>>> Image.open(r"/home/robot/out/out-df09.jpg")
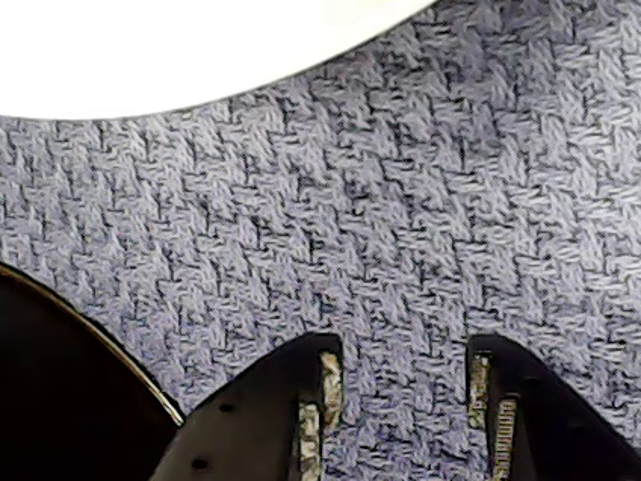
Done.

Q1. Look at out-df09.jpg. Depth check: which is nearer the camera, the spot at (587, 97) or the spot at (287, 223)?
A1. the spot at (587, 97)

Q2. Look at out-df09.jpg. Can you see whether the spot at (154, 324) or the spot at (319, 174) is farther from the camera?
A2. the spot at (154, 324)

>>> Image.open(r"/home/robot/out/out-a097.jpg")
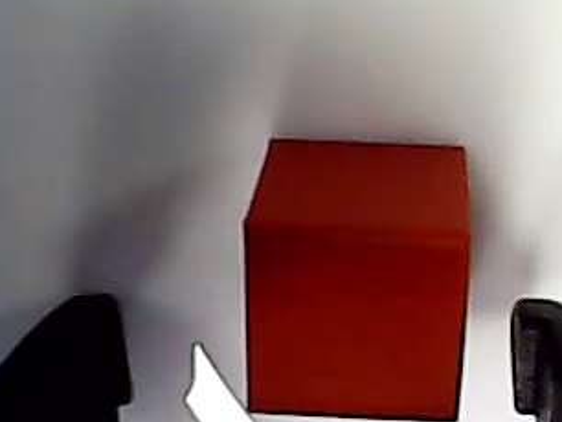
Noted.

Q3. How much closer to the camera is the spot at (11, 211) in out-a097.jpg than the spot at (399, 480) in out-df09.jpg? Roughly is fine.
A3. 5 cm

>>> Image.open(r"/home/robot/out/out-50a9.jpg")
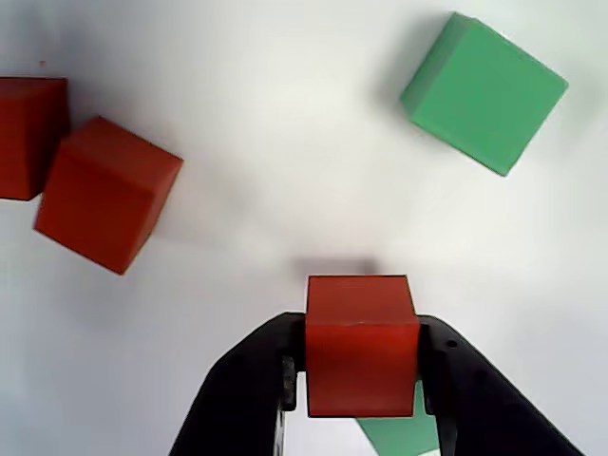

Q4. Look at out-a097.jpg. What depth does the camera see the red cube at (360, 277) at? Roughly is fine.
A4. around 9 cm

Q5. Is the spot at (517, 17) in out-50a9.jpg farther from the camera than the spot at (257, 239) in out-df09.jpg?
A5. no

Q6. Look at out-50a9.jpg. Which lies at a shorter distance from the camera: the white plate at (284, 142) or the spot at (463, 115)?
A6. the spot at (463, 115)

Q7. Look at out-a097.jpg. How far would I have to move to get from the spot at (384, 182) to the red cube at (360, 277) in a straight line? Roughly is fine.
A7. around 1 cm

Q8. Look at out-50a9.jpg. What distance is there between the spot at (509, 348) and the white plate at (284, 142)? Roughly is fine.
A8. around 8 cm

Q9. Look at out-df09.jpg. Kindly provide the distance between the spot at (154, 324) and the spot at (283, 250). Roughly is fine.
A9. around 3 cm

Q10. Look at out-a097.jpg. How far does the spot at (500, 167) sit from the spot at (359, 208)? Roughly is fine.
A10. around 2 cm

